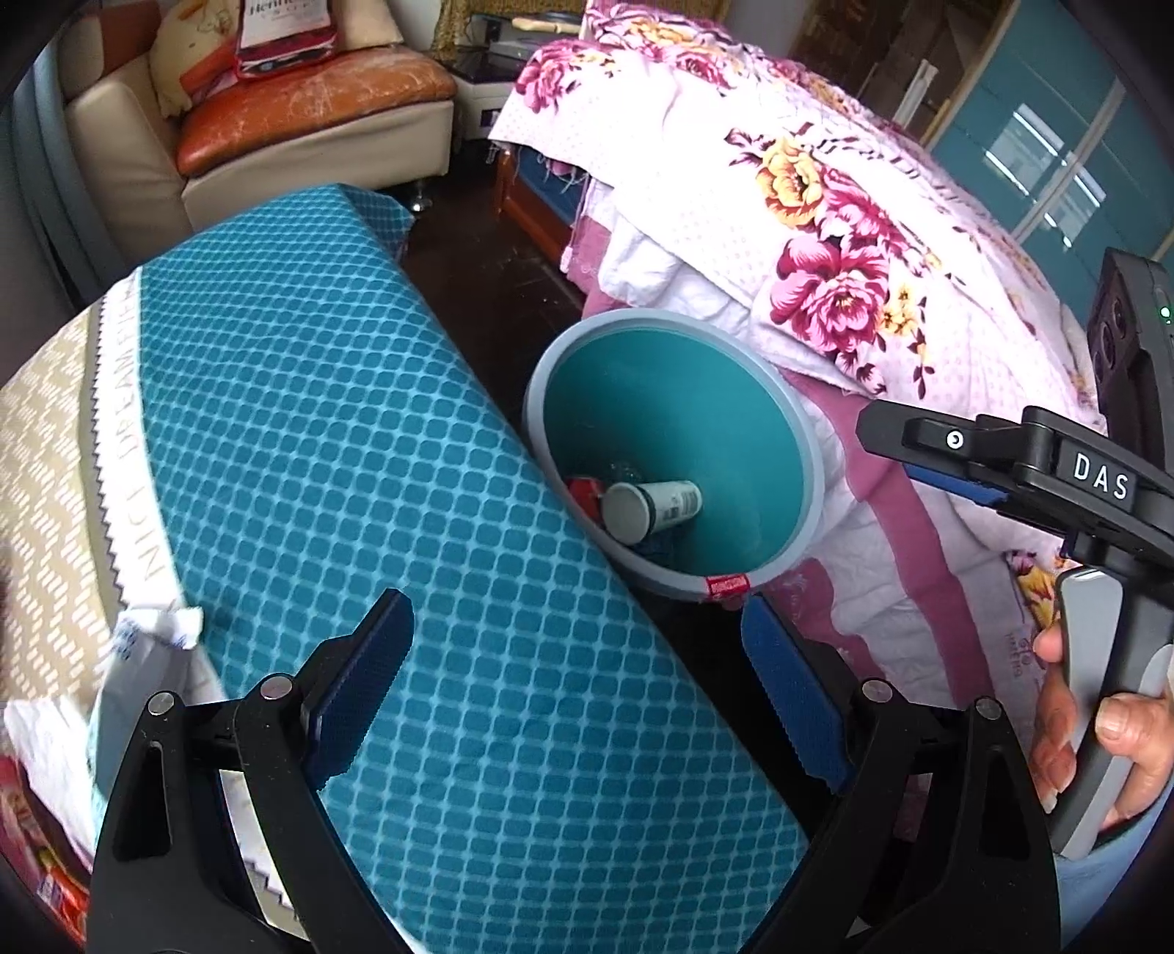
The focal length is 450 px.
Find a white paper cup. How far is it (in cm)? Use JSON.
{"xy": [633, 511], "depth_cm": 43.0}
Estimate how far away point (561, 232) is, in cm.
67.8
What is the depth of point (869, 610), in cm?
40.5
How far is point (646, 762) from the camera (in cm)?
16.4
